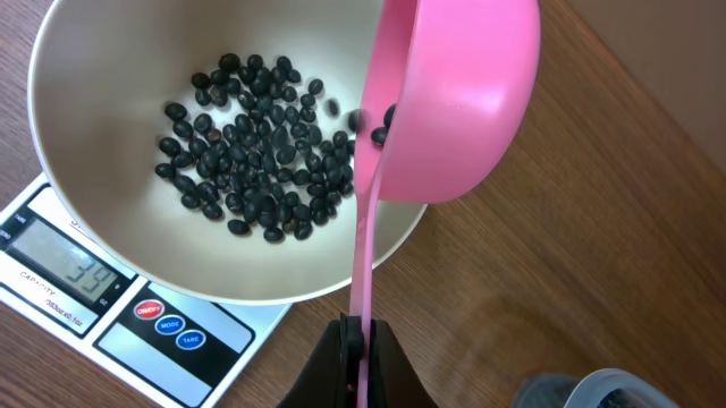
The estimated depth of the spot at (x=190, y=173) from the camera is 20.1 cm.
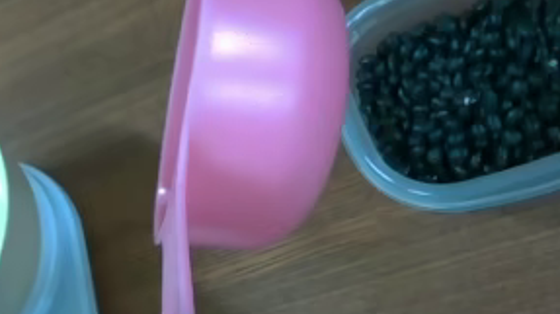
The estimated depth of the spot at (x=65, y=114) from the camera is 44.0 cm.
